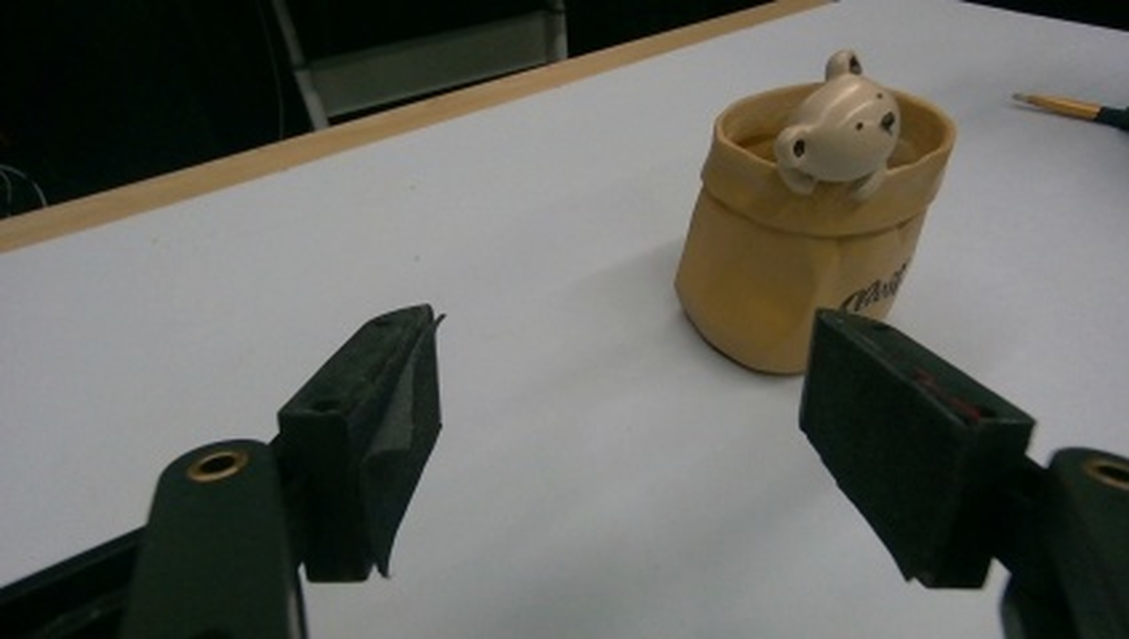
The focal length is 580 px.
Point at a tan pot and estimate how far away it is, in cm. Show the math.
Location: (789, 254)
Opposite edges: (700, 190), (911, 256)
Size in the image = √((911 − 700)² + (256 − 190)²) = 221 px
Actual size ≈ 7.3 cm
Depth = focal length × actual size ÷ size in the image = 580 × 7.3 ÷ 221 = 19.2 cm
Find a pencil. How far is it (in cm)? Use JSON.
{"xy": [1098, 113], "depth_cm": 34.2}
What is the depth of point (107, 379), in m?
0.230
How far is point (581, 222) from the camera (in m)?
0.295
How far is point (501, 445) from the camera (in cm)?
19.6
